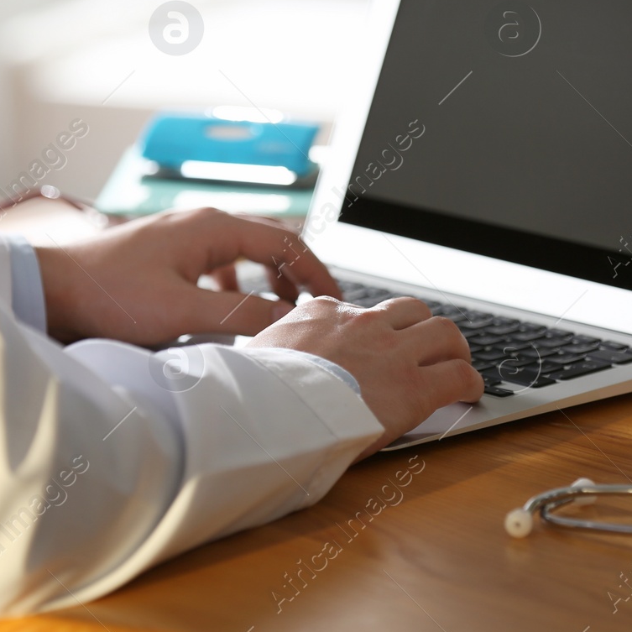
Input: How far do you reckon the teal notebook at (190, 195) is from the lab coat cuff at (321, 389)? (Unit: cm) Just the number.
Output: 50.3
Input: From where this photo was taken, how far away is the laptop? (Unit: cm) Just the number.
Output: 113.8
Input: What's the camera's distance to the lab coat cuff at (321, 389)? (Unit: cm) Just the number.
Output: 86.4
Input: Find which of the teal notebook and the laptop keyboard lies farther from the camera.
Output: teal notebook
